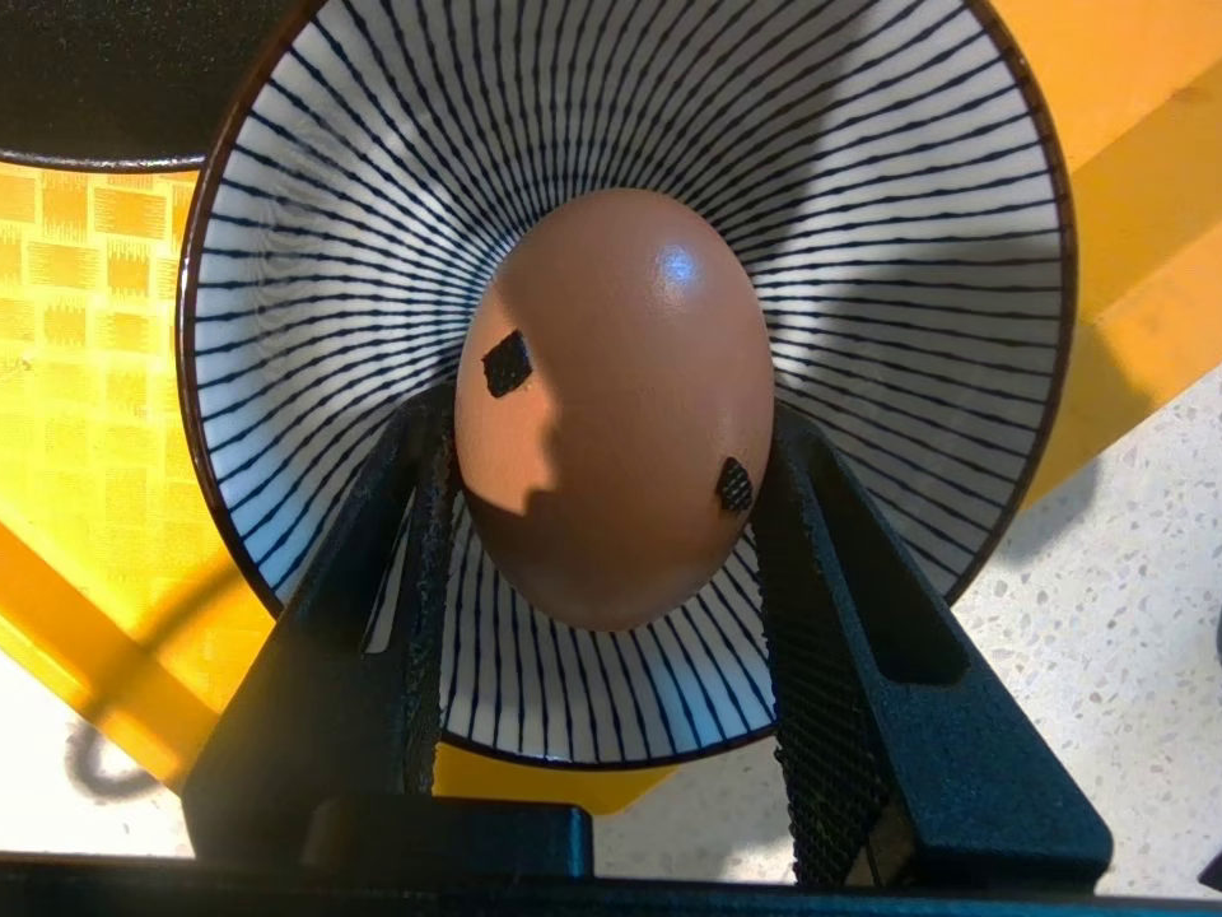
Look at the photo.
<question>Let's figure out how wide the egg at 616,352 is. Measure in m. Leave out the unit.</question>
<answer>0.039</answer>
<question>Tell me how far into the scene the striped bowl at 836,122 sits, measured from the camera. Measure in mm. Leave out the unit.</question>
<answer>118</answer>
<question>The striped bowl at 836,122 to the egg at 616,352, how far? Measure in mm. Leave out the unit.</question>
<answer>58</answer>
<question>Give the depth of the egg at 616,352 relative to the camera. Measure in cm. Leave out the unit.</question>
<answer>9.2</answer>
